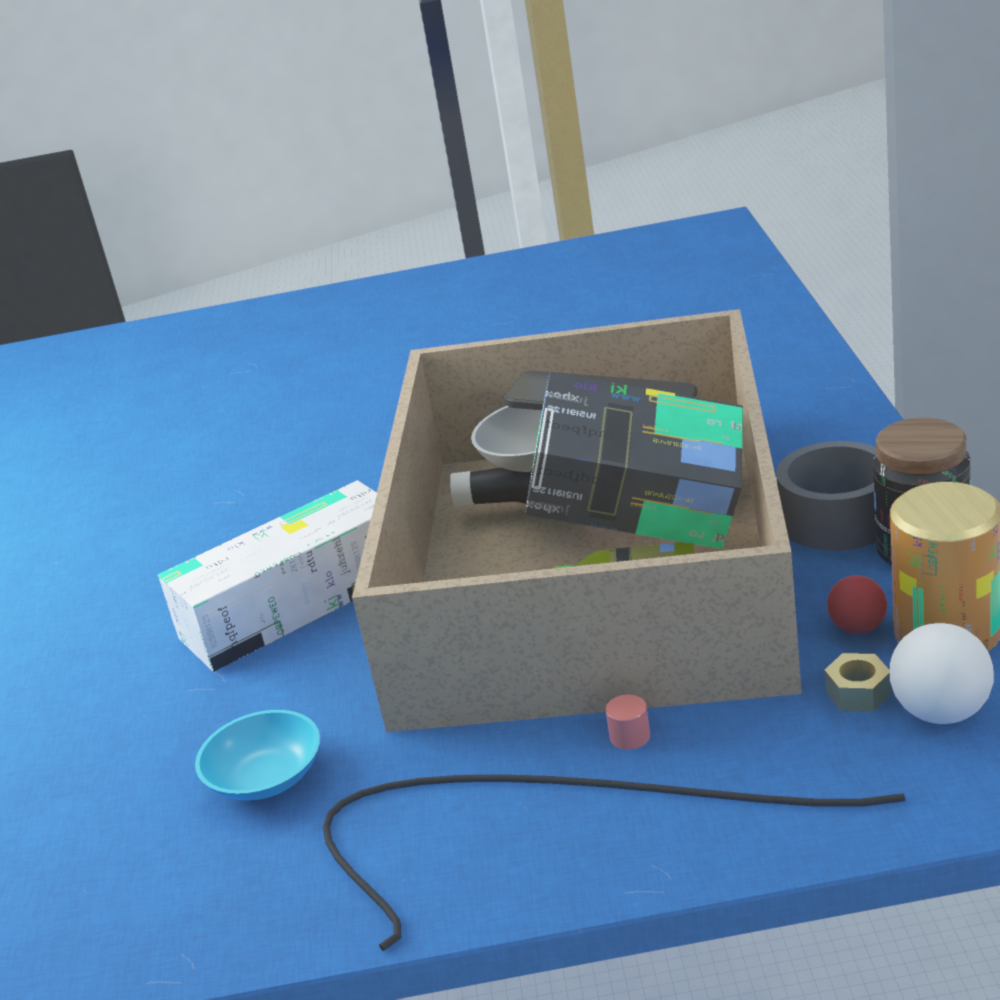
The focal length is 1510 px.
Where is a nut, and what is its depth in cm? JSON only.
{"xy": [858, 682], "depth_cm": 103.4}
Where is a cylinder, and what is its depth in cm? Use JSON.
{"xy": [628, 722], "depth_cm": 103.0}
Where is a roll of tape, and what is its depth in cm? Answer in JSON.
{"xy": [829, 512], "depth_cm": 119.4}
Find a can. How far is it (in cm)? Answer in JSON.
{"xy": [946, 560], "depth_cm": 102.0}
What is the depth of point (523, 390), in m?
1.293
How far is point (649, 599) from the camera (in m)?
1.030
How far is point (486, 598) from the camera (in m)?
1.037
